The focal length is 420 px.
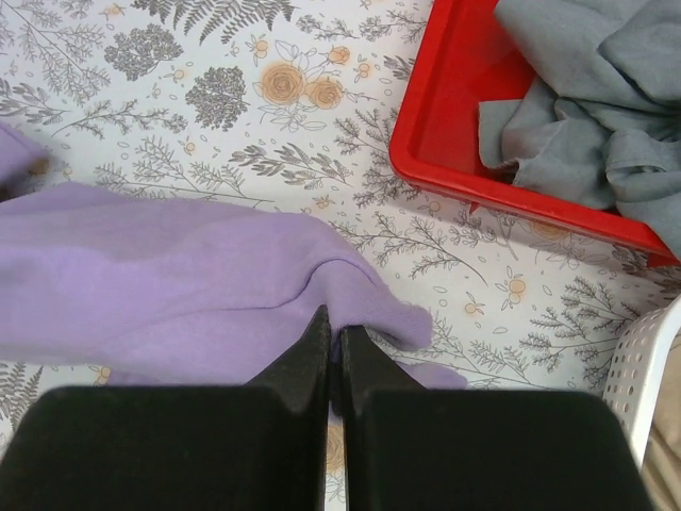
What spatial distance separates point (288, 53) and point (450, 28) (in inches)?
5.64

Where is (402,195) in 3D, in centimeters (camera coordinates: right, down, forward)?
(5.3, -5.5, 35.6)

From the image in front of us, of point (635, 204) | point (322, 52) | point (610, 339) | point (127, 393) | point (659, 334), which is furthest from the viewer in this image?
point (322, 52)

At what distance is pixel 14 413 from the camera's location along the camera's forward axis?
35.6 cm

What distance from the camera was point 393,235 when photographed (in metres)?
0.35

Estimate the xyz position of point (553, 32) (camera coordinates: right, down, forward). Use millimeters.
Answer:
(149, -159, 289)

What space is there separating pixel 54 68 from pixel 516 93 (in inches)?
16.81

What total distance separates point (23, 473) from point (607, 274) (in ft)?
1.28

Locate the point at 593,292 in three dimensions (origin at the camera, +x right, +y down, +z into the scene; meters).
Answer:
(0.205, 0.026, 0.336)

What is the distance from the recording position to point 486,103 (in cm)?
34.3

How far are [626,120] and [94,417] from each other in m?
0.37

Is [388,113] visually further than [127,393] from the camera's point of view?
Yes

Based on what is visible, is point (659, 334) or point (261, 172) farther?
point (261, 172)

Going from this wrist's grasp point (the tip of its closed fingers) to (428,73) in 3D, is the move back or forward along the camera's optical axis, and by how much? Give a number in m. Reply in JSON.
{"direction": "forward", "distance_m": 0.136}

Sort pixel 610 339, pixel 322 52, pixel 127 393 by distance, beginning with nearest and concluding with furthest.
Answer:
pixel 127 393 < pixel 610 339 < pixel 322 52

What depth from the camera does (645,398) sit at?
0.794ft

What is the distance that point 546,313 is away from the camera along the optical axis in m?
0.34

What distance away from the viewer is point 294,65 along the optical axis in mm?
378

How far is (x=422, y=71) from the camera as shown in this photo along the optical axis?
286 millimetres

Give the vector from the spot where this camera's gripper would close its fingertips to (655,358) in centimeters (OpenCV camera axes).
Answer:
(18.8, 3.9, 9.5)

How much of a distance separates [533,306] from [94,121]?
423 mm

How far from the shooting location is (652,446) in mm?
281

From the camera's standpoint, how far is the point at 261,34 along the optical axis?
0.38 m

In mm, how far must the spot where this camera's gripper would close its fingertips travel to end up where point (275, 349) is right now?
30

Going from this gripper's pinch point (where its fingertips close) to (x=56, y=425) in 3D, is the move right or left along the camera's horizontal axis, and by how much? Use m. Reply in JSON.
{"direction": "left", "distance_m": 0.021}

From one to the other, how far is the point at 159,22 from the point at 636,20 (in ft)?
1.30
